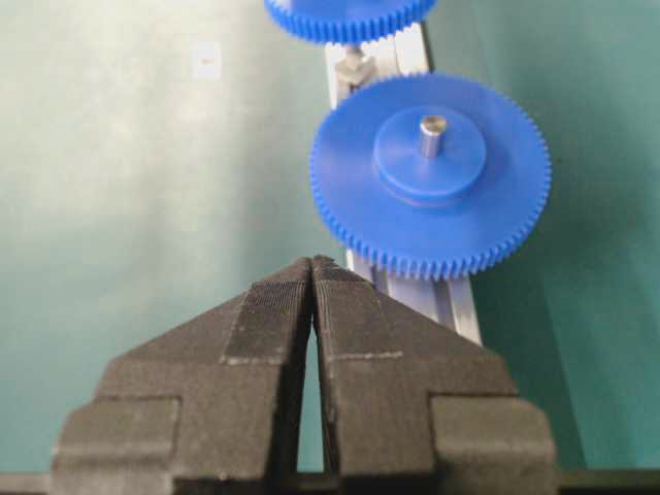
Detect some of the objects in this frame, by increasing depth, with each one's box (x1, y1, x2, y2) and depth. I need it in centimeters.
1. blue plastic gear: [309, 74, 552, 279]; 32.1 cm
2. silver metal rail: [325, 24, 482, 344]; 33.5 cm

